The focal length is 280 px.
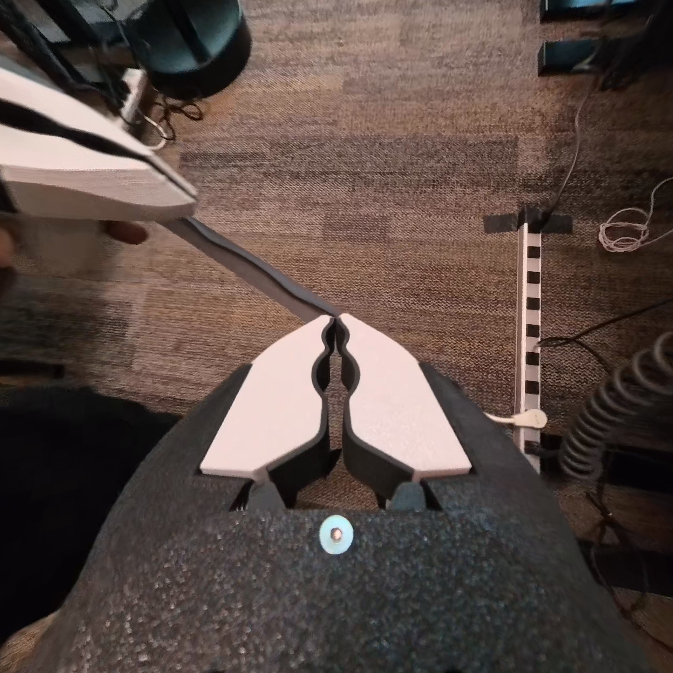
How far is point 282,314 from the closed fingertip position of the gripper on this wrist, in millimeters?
639

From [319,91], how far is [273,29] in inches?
12.42

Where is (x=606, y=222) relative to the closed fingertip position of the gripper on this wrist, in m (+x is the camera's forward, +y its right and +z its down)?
(0.522, 0.638, -0.261)

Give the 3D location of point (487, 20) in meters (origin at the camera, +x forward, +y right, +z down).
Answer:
(0.836, 0.448, -0.935)

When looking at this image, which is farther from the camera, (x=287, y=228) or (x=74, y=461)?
(x=287, y=228)

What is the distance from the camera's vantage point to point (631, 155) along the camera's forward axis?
2.325 ft

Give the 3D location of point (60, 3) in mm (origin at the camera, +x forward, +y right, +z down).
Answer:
(908, -889, -1071)

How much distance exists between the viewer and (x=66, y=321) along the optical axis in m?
0.855

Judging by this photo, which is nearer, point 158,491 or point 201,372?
point 158,491

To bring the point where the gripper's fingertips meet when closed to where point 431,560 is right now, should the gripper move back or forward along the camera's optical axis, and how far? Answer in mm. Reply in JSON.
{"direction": "back", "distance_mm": 98}

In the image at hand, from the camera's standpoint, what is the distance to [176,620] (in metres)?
0.040

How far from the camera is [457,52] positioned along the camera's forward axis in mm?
831

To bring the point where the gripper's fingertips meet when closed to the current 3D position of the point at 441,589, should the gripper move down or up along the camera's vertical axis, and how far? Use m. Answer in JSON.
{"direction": "down", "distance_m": 0.047}

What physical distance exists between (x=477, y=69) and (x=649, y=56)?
408mm

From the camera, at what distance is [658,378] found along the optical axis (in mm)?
284

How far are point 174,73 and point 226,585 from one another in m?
1.269

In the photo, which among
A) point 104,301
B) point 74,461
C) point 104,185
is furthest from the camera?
point 104,301

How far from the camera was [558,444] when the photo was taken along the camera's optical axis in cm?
59.5

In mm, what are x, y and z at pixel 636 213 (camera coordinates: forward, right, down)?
(682, 725, -296)

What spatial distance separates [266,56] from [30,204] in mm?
1220

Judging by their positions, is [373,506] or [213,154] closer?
[373,506]

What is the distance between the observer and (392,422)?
0.075m

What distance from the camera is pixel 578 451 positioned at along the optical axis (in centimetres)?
42.5

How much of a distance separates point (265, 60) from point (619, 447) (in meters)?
1.446

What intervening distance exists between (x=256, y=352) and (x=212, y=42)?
963 mm

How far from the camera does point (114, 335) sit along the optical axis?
2.704ft

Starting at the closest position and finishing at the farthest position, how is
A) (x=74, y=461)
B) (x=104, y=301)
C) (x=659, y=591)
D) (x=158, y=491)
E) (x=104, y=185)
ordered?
(x=158, y=491) → (x=104, y=185) → (x=74, y=461) → (x=659, y=591) → (x=104, y=301)
